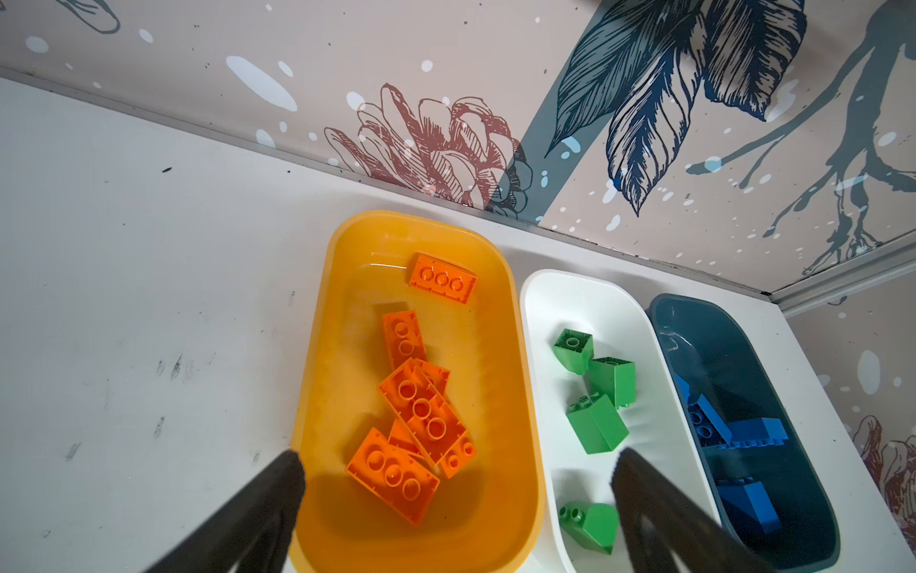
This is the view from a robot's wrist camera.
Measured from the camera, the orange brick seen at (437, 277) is 32.3 cm away.
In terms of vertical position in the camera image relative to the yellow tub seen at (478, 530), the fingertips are further up.
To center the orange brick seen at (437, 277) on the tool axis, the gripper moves 1.5 cm left and 5.6 cm down.
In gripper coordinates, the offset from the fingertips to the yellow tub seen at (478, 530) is 1.8 cm right, 17.2 cm down and 7.3 cm forward.
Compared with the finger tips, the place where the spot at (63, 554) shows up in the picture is lower.
